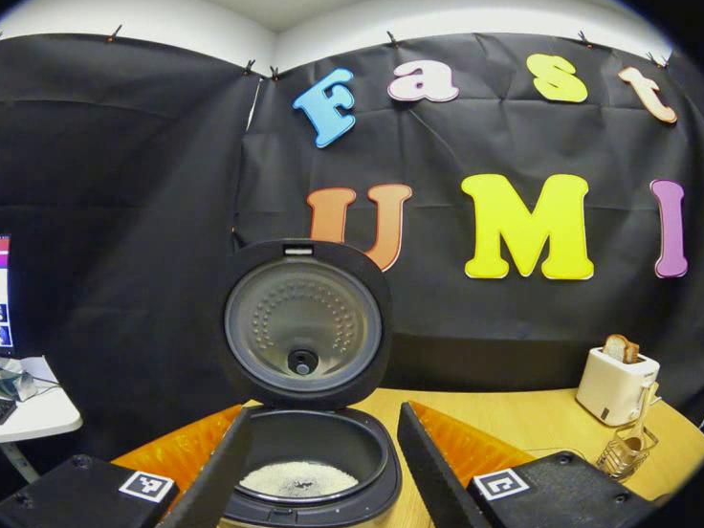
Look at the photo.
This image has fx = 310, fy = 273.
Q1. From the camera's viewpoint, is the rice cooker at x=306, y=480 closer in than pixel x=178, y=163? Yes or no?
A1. Yes

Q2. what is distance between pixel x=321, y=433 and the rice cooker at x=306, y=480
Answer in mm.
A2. 74

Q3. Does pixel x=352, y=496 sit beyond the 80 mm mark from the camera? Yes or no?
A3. Yes

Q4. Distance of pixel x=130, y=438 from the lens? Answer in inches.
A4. 23.6

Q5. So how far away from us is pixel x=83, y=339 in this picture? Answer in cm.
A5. 57.7

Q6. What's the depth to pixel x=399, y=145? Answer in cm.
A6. 82.1

